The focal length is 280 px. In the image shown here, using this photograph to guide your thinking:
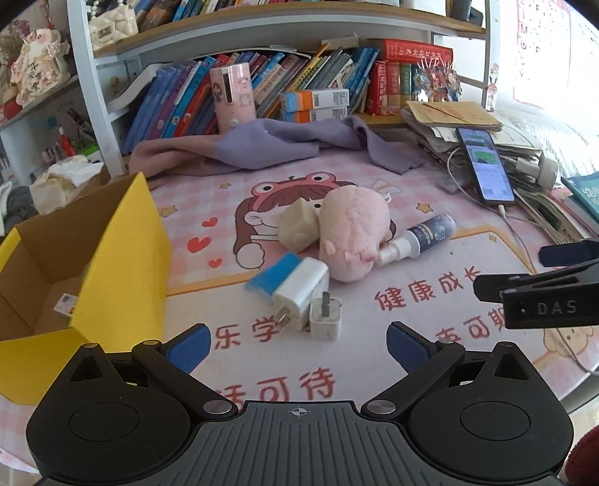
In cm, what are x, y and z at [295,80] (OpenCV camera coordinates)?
(-1.3, -39.9, 53.9)

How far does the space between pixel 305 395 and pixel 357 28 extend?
0.847 metres

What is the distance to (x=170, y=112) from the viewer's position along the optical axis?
0.540 m

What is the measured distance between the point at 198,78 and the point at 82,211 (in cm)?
42.1

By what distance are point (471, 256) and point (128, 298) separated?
36.6 cm

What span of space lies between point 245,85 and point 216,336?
1.583 ft

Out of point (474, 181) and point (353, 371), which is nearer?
point (353, 371)

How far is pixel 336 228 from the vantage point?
0.837 feet

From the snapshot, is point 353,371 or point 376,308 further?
point 376,308

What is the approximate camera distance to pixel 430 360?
0.079 m

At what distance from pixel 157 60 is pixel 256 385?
0.856 metres

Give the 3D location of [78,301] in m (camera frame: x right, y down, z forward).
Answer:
(-0.135, 0.026, 0.127)

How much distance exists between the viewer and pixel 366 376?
0.209 meters

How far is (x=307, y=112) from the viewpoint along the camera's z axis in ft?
1.802

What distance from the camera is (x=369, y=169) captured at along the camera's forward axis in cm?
47.5

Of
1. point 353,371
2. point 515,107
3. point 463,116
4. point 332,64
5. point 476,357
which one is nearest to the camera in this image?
point 476,357

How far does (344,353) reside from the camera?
0.226m

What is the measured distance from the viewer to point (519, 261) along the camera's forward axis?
28.3 centimetres

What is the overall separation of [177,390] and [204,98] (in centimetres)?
63.3

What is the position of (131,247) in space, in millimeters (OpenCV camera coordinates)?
(-154, -9, 219)

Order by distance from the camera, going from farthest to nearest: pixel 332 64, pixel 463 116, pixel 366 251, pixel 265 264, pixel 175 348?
pixel 332 64
pixel 463 116
pixel 265 264
pixel 366 251
pixel 175 348

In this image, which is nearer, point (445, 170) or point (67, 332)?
point (67, 332)

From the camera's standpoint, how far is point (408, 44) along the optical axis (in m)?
0.519
